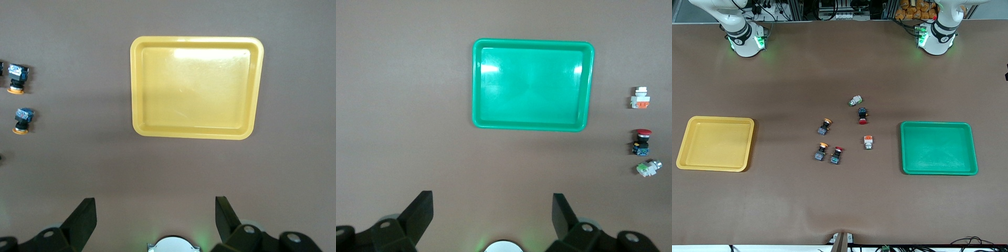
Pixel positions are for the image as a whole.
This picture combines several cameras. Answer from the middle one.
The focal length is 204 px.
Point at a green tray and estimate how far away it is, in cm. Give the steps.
Location: (476, 84)
Edge pixels: (472, 83), (590, 87)
Apparent size = √((590 - 472)² + (87 - 83)²) = 118 px
Real size ≈ 33.9 cm
Depth = focal length · real size / apparent size = 204 · 33.9 / 118 = 58.6 cm
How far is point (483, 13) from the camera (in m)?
0.56
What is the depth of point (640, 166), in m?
0.64
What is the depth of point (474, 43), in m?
0.56
